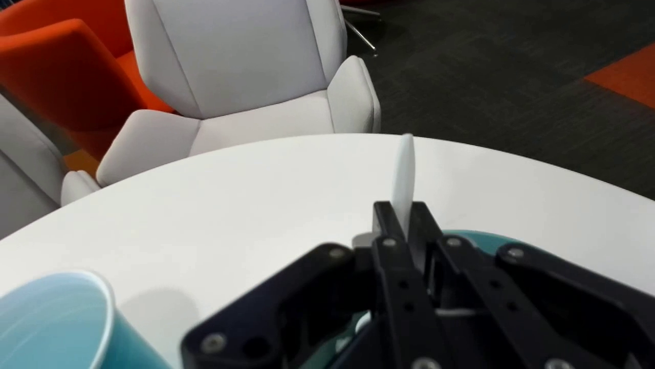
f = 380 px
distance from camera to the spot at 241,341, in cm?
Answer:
~8.4 cm.
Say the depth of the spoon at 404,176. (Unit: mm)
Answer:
~176 mm.
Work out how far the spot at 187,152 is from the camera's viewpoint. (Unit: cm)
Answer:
~97.1 cm.
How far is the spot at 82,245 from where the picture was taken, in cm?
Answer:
~38.5 cm.
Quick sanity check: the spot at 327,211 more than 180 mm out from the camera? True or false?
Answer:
True.
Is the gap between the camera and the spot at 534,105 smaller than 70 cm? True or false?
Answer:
False.
